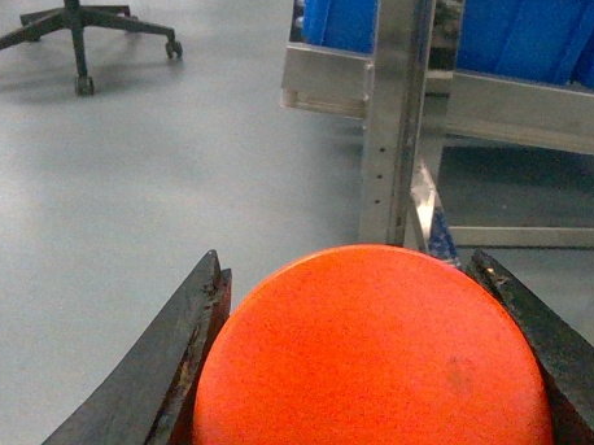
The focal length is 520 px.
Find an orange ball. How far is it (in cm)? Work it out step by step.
Position in the image: (370, 350)
Endpoints: (212, 350), (529, 350)
Size in the image = 529 - 212 = 317 px
Actual size ≈ 4.3 cm
Depth = focal length · actual size / size in the image = 520 · 4.3 / 317 = 7.1 cm
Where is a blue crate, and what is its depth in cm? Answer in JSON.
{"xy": [528, 26], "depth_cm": 81.8}
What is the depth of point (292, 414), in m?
0.063
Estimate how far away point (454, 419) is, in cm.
6.2
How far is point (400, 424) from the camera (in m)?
0.061
